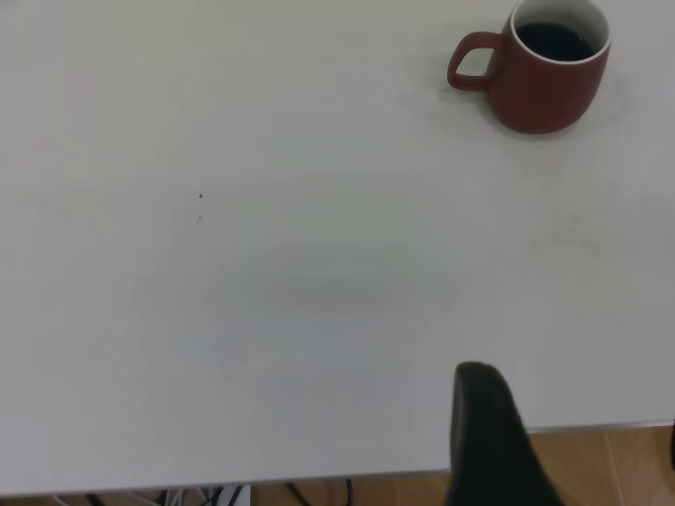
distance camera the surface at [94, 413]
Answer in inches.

18 inches

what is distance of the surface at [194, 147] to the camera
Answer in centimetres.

57 centimetres

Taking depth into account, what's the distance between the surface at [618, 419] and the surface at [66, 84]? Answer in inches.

22 inches

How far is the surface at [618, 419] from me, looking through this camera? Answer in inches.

18 inches

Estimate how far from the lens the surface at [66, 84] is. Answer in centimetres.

60 centimetres

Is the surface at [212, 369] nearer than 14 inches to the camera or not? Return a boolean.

false

